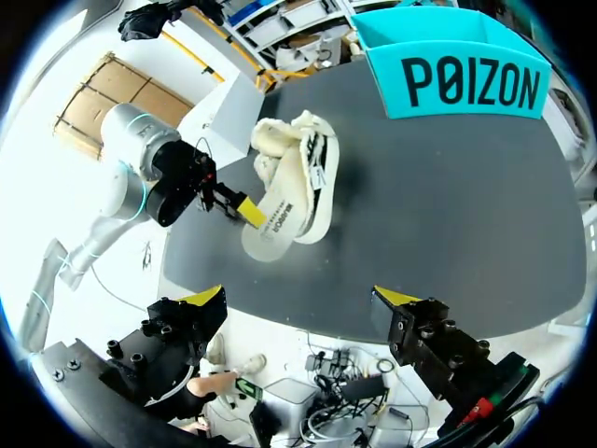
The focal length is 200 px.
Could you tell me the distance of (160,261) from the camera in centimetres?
95.7

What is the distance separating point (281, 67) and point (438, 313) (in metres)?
2.835

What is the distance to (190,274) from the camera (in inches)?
19.21

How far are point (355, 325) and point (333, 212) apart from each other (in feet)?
0.587

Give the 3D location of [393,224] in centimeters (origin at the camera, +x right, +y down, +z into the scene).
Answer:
(13.3, 0.4, 26.0)

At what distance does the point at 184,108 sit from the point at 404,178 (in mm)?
1749

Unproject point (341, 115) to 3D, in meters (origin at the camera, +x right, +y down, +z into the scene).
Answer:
(0.091, -0.232, 0.379)

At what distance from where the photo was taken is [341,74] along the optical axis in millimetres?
435

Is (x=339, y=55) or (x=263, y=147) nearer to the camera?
(x=263, y=147)

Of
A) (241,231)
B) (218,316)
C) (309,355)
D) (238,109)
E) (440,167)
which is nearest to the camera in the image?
(218,316)

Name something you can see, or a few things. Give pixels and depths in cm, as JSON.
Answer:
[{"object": "shoe", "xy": [322, 200], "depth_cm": 27.9}, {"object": "insole", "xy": [279, 221], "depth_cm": 26.2}]

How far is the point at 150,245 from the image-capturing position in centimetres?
112.6

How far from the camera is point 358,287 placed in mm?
259

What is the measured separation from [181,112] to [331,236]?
1673 millimetres

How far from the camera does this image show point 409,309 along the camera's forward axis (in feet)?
0.240

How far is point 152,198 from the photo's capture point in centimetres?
19.6

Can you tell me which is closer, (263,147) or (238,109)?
(263,147)

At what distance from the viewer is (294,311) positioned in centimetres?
29.7
